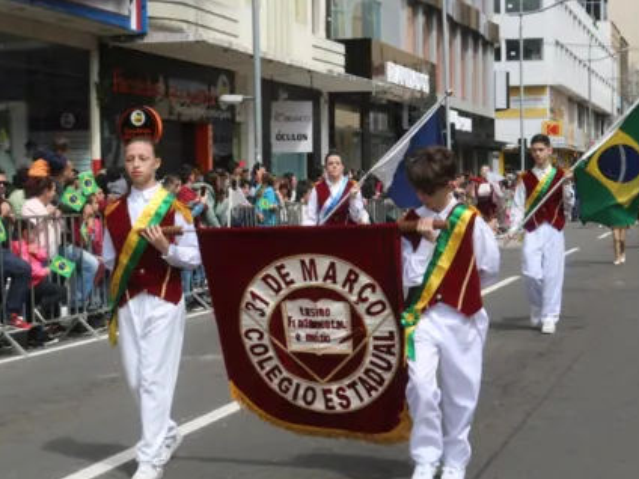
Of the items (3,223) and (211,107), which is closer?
(3,223)

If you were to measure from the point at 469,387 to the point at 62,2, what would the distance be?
1530 centimetres

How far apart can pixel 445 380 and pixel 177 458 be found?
186cm

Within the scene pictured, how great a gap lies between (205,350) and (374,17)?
95.6 ft

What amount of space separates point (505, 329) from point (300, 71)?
1831 cm

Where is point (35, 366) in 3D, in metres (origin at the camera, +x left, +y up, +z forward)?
(2.54, -1.14, 10.76)

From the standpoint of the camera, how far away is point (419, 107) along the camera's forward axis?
143ft

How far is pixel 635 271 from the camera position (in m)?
18.8

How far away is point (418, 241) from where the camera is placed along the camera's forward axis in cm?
599

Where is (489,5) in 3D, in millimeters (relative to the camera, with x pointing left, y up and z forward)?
(-8410, 11639, 58208)

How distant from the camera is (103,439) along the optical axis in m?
7.60

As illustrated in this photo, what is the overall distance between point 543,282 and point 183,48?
14.5 metres

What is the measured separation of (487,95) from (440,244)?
2102 inches

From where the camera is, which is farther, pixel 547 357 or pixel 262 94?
pixel 262 94

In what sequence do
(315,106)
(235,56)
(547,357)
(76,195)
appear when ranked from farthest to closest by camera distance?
(315,106) > (235,56) > (76,195) > (547,357)

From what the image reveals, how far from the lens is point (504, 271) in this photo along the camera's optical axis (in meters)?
19.2

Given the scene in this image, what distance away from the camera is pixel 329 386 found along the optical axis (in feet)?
20.1

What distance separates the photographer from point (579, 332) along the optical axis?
11.9 metres

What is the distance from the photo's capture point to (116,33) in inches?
904

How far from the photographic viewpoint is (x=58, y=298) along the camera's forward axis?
12.3 meters

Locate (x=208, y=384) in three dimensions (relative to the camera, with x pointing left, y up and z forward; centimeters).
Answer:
(88, -116, 949)

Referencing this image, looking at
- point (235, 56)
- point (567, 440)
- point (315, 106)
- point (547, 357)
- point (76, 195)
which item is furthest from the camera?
point (315, 106)

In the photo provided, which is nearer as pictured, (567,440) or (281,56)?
(567,440)
